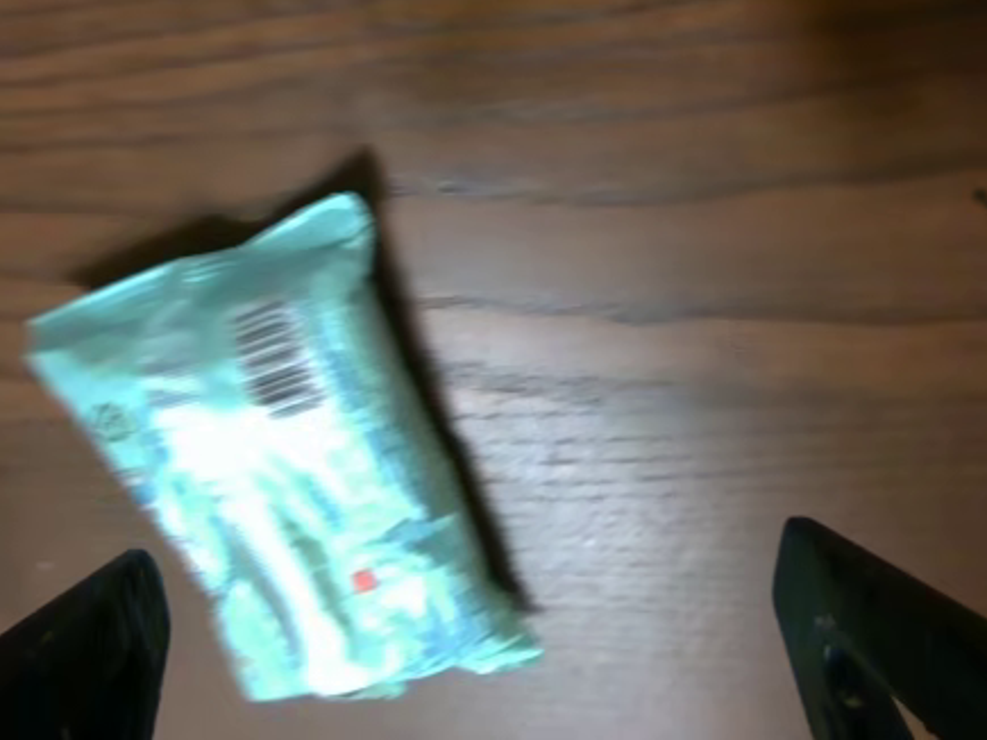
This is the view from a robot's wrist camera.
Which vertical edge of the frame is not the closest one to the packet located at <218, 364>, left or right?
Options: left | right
right
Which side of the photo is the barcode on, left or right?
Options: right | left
left
